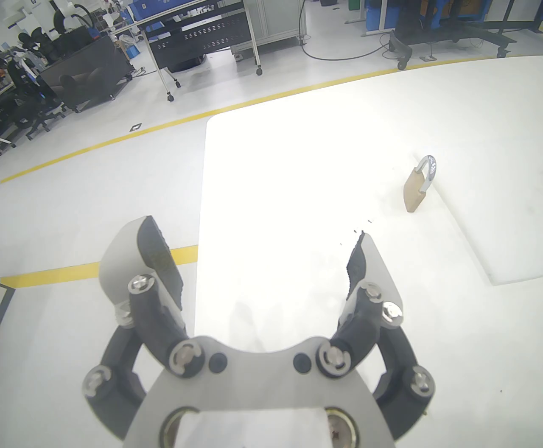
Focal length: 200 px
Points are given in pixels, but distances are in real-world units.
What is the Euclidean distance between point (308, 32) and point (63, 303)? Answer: Looks like 405.4 centimetres.
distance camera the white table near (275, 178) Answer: The white table near (275, 178) sits about 32.6 centimetres away.
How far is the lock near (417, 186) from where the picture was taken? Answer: Looks like 23.8 centimetres.
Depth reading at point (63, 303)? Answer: Its depth is about 112.2 centimetres.
